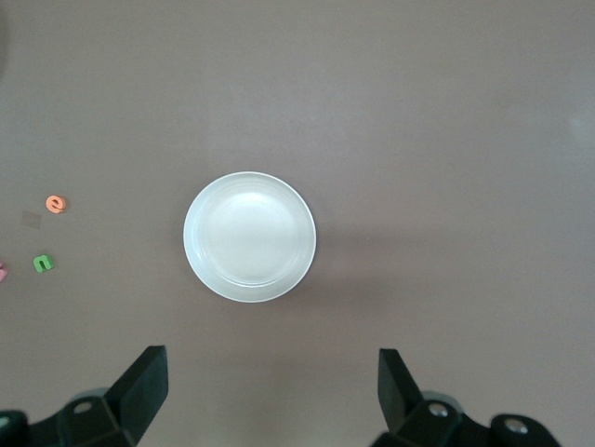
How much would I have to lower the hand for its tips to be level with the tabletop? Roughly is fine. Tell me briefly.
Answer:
I'd estimate 397 mm.
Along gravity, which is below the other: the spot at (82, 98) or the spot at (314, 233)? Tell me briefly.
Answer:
It's the spot at (82, 98).
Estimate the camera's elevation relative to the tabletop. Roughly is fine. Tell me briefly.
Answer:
The camera is at 550 mm.
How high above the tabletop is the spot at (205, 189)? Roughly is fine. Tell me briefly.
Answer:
Its height is 23 mm.
